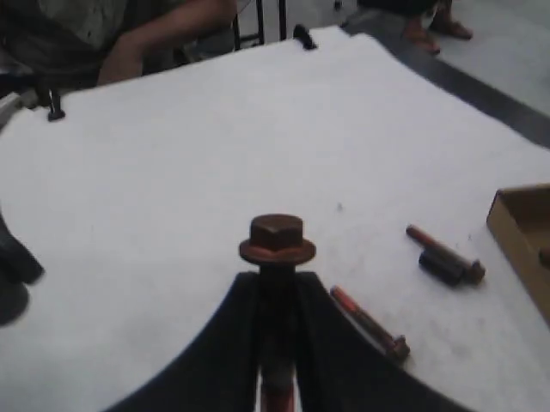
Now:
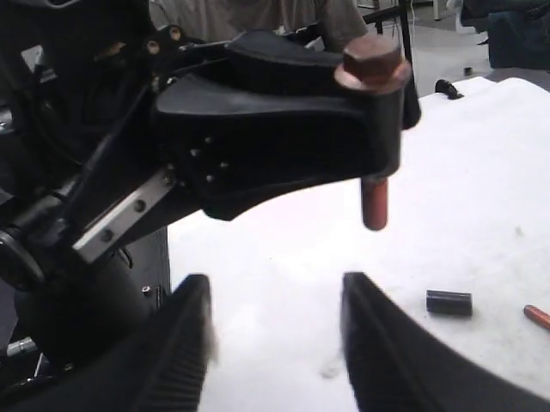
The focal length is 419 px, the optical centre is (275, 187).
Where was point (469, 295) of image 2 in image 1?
hidden
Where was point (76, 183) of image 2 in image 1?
out of view
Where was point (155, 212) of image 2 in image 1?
moved
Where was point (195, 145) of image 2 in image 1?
out of view
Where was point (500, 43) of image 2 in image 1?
out of view
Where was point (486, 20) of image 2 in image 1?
out of view
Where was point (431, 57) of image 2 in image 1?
out of view
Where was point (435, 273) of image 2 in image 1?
hidden
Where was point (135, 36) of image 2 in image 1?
out of view
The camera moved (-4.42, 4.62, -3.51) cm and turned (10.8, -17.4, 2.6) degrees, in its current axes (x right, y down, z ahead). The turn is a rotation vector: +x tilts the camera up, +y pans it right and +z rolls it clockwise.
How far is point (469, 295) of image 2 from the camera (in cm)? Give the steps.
Same point in image 1: hidden, so can't triangulate
Estimated depth ≈ 34.3 cm
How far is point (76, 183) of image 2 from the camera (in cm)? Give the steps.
Same point in image 1: out of view, so can't triangulate
Estimated depth ≈ 14.3 cm
